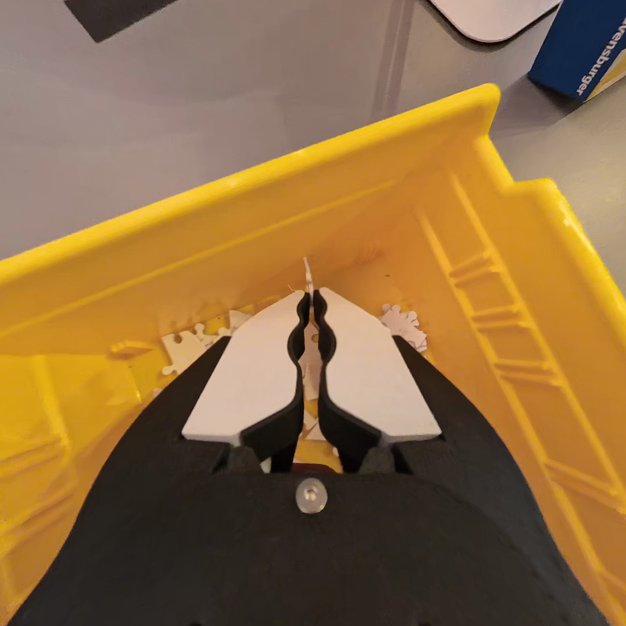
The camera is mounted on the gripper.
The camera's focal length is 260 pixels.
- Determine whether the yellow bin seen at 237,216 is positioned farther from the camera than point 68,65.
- no
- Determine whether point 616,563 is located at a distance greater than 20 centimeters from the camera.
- no
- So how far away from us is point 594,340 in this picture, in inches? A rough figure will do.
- around 3 inches
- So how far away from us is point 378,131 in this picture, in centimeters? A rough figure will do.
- around 8 centimeters
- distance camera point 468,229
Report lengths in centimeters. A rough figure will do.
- around 11 centimeters
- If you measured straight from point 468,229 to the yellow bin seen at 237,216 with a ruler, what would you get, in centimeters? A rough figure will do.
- around 9 centimeters
